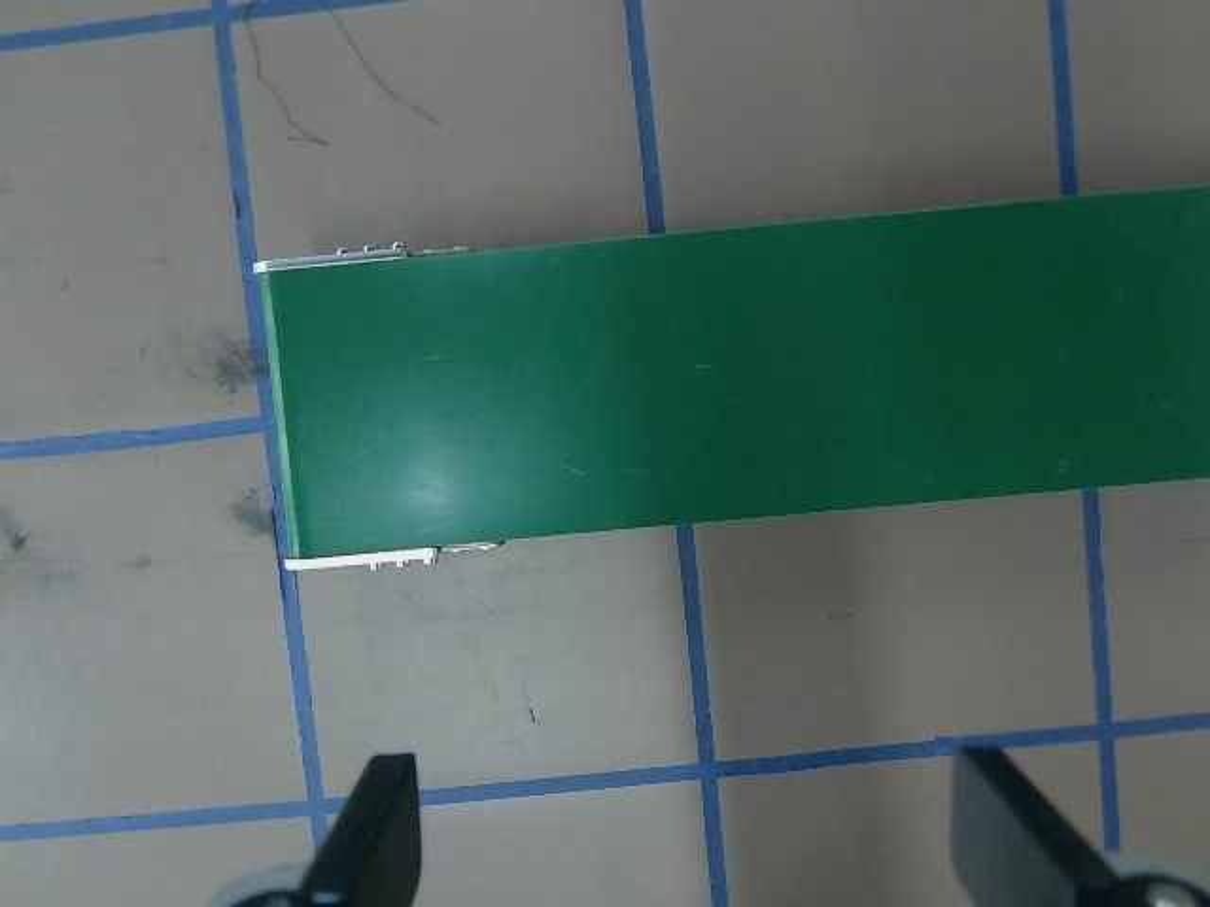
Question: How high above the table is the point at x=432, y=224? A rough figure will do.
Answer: 0 centimetres

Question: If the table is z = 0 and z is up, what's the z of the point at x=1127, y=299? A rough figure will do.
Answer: 7 centimetres

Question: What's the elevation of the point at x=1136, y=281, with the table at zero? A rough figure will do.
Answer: 7 centimetres

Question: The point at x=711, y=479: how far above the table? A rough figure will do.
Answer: 7 centimetres

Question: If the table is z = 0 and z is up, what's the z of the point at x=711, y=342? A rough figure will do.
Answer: 7 centimetres

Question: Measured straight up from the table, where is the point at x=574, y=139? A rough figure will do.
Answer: 0 centimetres

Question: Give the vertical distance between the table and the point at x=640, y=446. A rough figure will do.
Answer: 7 centimetres

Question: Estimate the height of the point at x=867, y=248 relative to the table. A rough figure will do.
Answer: 7 centimetres

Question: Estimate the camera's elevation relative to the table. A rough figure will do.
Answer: 52 centimetres

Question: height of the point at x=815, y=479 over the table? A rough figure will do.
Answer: 7 centimetres

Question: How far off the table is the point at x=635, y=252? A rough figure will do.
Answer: 7 centimetres

